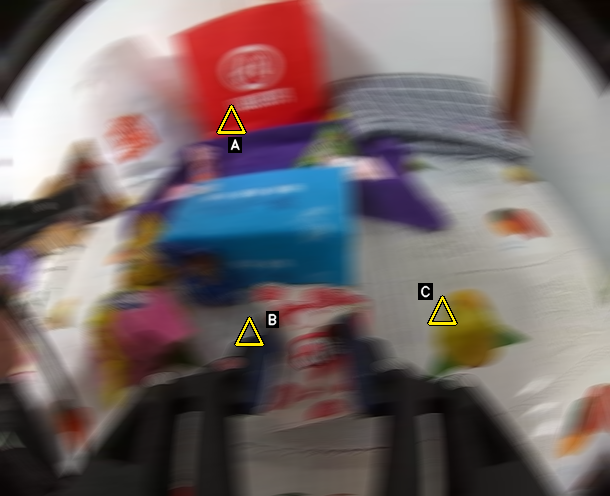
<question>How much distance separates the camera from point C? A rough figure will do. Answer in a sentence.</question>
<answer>Point C sits about 15 cm away.</answer>
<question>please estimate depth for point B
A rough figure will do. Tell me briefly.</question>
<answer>Estimated at 16 cm.</answer>
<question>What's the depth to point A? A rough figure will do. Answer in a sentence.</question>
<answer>Its depth is about 35 cm.</answer>
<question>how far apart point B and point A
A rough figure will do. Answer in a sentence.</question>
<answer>That's roughly 37 cm.</answer>
